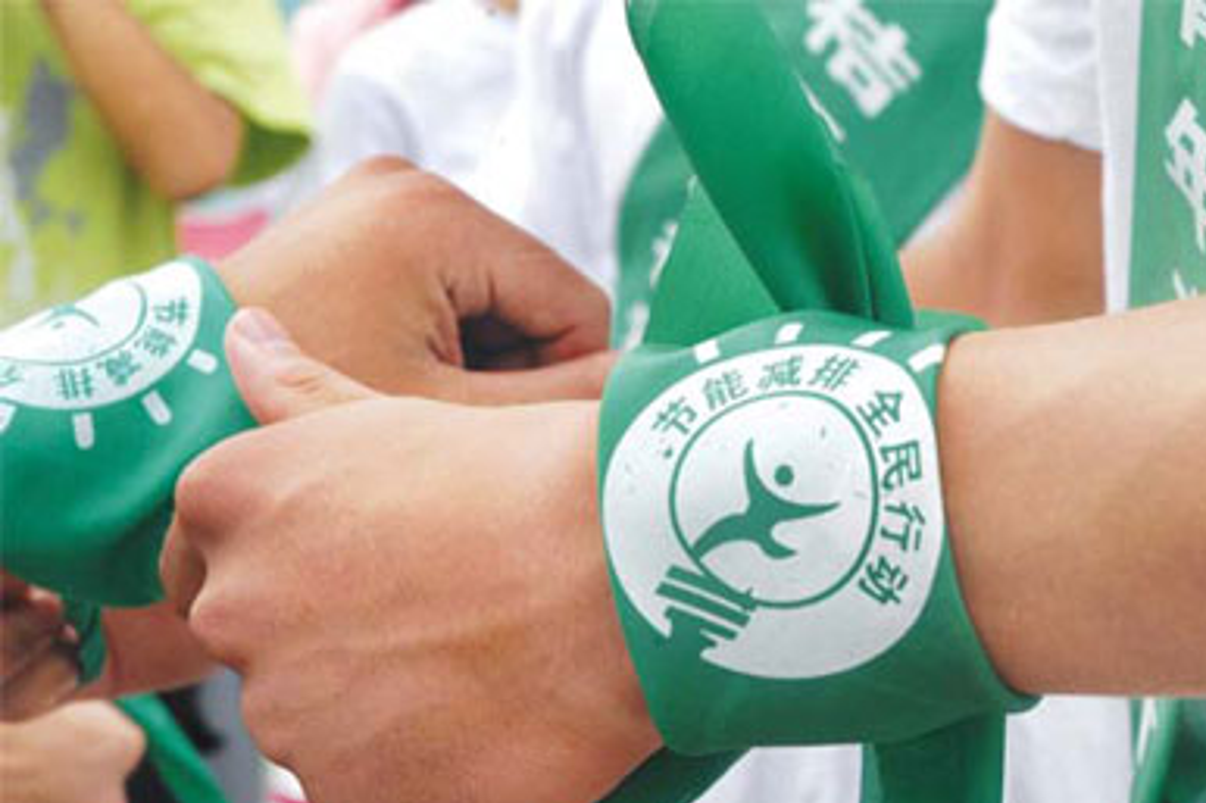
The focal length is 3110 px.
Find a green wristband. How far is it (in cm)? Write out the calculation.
Location: (788, 535)
Endpoints: (738, 329), (838, 738)
Apparent span = √((838 − 738)² + (738 − 329)²) = 421 px
Real span ≈ 7.6 cm
Depth = focal length × real span / apparent span = 3110 × 7.6 / 421 = 56.1 cm
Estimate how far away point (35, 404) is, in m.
0.69
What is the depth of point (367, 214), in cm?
74.7
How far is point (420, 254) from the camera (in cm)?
74.1
